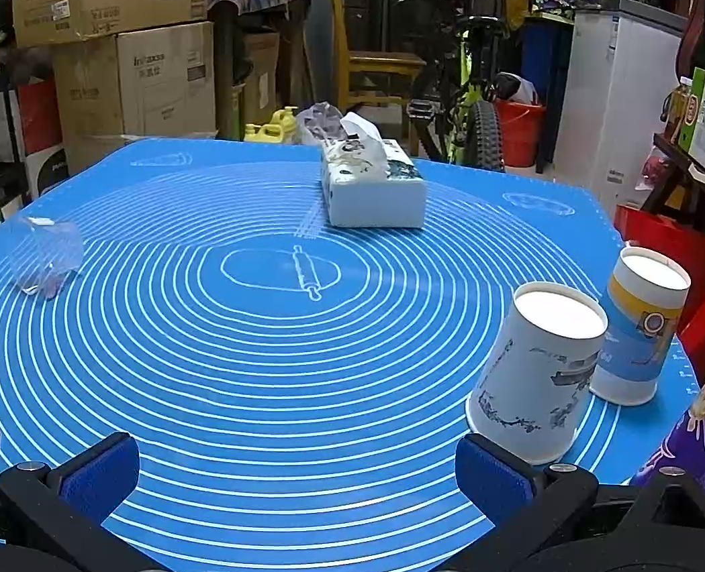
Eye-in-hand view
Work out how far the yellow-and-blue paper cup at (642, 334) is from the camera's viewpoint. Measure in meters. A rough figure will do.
0.26 m.
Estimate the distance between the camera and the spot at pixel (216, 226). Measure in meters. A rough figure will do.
0.46 m.
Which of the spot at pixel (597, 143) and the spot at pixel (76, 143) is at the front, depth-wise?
The spot at pixel (76, 143).
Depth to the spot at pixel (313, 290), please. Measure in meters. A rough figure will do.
0.37 m.
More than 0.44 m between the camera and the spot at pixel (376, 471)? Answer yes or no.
No.
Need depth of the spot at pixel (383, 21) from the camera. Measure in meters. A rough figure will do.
2.81 m.
